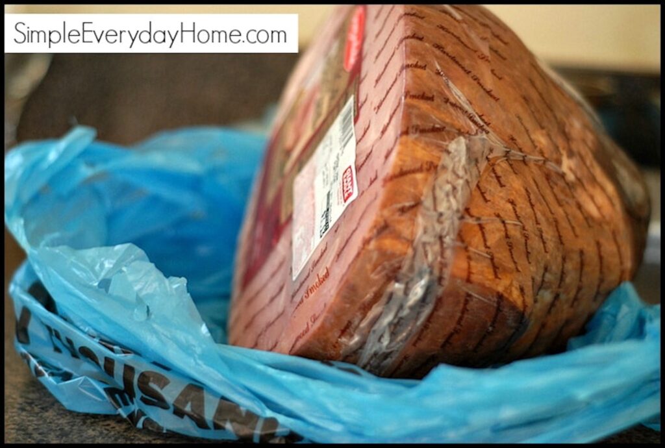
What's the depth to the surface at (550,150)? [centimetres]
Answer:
Looks like 61.0cm.
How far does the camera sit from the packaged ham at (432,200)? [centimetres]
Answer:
The depth is 55.8cm.
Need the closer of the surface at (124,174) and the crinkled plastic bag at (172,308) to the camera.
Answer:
The crinkled plastic bag at (172,308), it seems.
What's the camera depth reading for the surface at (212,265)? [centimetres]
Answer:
I'd say 82.1cm.
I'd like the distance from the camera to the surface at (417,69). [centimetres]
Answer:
It's 57.8cm away.
